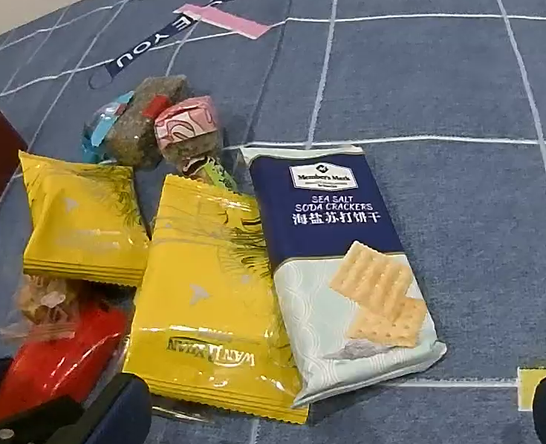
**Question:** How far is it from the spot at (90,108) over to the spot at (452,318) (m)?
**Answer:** My estimate is 0.312 m.

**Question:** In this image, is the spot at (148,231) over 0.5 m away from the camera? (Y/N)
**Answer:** N

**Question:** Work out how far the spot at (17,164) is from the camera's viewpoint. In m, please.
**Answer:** Depth: 0.340 m.

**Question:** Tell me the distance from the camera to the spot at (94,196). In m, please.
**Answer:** About 0.225 m.

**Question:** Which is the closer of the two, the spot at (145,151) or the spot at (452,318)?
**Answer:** Pretty sure it's the spot at (452,318).

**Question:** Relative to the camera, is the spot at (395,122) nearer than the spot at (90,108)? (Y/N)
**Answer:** Y

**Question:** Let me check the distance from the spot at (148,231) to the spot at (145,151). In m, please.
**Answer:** They're about 0.052 m apart.

